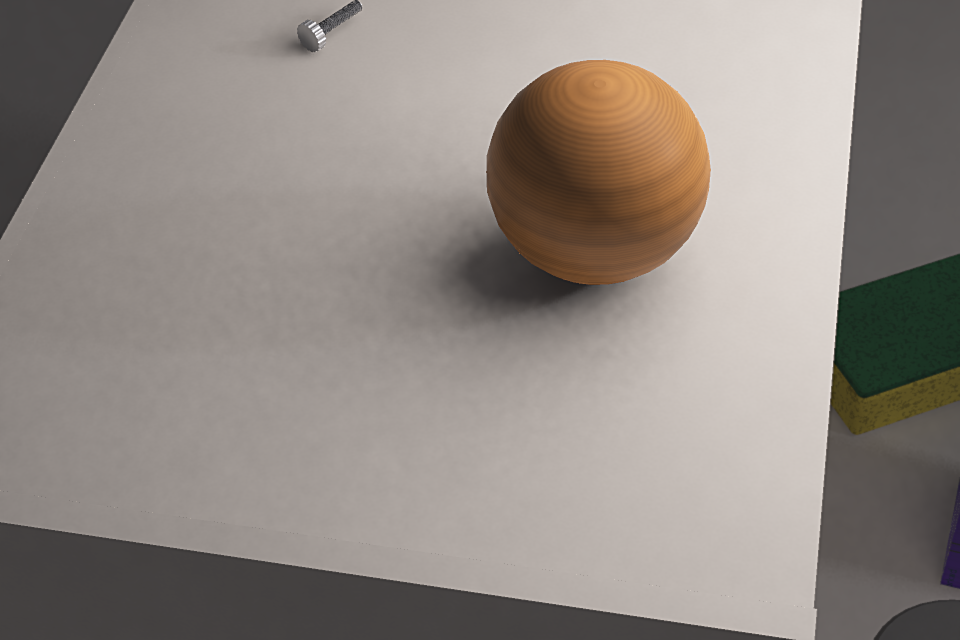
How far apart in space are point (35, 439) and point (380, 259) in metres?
0.08

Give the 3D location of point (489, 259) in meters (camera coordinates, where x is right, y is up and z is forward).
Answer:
(0.002, 0.012, 0.350)

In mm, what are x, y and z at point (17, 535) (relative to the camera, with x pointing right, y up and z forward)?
(-82, -38, 309)

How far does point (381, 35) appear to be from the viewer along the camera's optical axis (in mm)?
402

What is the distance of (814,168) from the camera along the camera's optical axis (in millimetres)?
366

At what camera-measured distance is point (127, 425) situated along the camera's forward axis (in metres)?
0.32

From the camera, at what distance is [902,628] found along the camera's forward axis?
2.160ft

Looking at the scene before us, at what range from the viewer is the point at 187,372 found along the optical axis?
0.33 metres

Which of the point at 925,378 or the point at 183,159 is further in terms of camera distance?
the point at 925,378

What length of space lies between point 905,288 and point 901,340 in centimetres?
3.7

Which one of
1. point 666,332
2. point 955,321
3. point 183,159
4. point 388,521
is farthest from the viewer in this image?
point 955,321

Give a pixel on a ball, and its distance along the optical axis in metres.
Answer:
(598,172), 0.314 metres

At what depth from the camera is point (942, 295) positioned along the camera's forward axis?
881mm

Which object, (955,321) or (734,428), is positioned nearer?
(734,428)

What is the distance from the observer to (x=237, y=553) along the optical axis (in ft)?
0.99

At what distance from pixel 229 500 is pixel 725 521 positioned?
0.285 ft

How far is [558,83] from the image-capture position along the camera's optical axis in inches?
12.69
